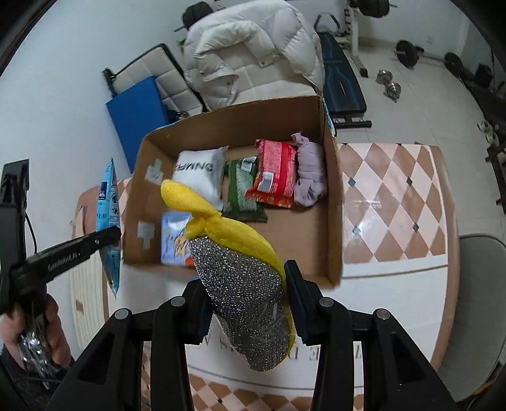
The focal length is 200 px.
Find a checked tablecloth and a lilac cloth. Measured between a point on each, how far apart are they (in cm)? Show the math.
Checked tablecloth: at (395, 202), depth: about 26.2 cm
Lilac cloth: at (310, 174), depth: about 26.6 cm
Difference in the image plane: about 16.2 cm
Depth difference = 26.6 - 26.2 = 0.4 cm
Straight-line distance = sqrt(difference in the image plane^2 + depth difference^2) = sqrt(16.2^2 + 0.4^2) = 16.2 cm
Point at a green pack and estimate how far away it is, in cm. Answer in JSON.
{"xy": [243, 190], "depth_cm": 29.3}
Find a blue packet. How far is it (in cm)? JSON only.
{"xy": [174, 234], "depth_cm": 33.2}
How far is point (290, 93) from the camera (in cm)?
71.2
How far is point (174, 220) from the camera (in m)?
0.338
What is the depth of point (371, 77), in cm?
101.4
